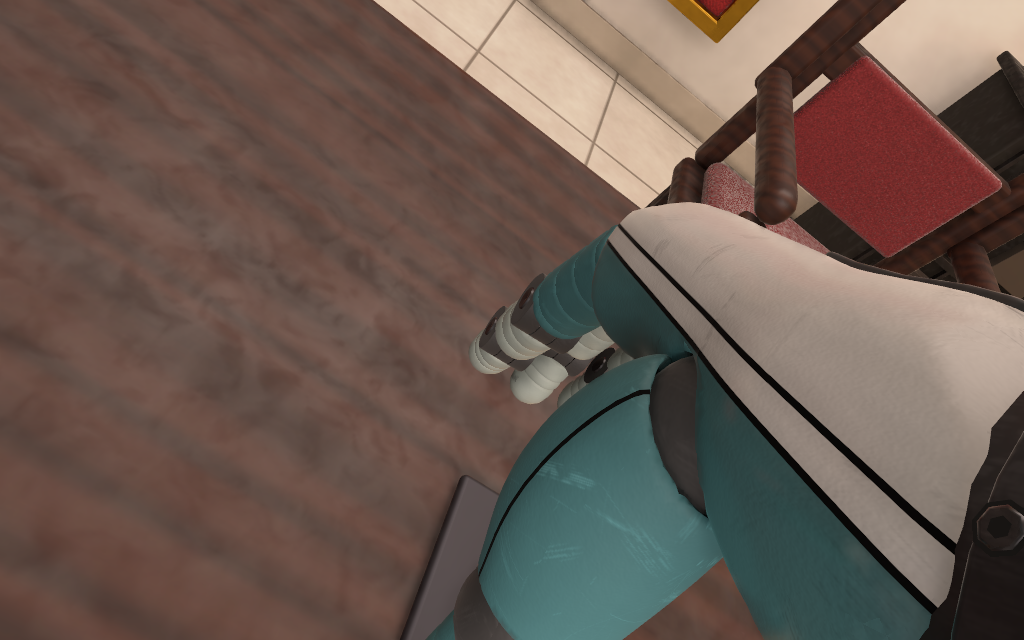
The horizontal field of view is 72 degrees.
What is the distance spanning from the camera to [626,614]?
95 mm

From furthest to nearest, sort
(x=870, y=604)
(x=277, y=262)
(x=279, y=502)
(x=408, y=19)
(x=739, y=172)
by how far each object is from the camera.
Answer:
(x=739, y=172) → (x=408, y=19) → (x=277, y=262) → (x=279, y=502) → (x=870, y=604)

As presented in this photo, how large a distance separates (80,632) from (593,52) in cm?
282.0

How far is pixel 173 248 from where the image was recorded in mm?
467

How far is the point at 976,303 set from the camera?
7.0cm

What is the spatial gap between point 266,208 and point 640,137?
2332 millimetres

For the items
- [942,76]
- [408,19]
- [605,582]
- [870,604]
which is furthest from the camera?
[942,76]

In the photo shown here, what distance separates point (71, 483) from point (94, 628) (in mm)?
75

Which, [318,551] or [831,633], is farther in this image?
[318,551]

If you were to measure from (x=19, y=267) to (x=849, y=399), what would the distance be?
0.468 meters

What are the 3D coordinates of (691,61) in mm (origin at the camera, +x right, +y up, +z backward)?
(707, 1017, -2751)

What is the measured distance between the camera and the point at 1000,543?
0.047 m

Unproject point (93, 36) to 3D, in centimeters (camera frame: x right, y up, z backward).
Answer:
(-31.1, 21.1, -51.9)

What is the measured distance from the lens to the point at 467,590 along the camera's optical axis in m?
0.113

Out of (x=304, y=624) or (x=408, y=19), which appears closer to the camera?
(x=304, y=624)

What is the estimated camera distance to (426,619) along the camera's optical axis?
1.389ft

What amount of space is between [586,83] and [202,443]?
248.4 centimetres

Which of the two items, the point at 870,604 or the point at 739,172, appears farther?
the point at 739,172

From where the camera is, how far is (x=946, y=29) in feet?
8.039

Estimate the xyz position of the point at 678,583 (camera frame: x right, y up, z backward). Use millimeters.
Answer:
(22, -35, -92)

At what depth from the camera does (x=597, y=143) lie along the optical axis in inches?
97.04

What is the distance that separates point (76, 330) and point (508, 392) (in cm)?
30.2

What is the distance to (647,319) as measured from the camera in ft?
0.352
